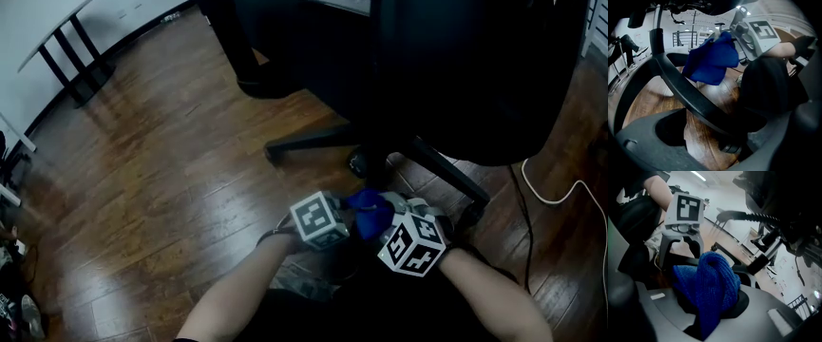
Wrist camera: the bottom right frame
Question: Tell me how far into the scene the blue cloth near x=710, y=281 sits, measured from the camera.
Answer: 6.1 cm

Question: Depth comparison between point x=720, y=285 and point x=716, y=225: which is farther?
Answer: point x=716, y=225

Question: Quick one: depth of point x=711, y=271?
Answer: 6.6 cm

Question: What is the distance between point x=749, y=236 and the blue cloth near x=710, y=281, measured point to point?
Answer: 271.5 cm

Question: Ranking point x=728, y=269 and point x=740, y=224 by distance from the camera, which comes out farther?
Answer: point x=740, y=224

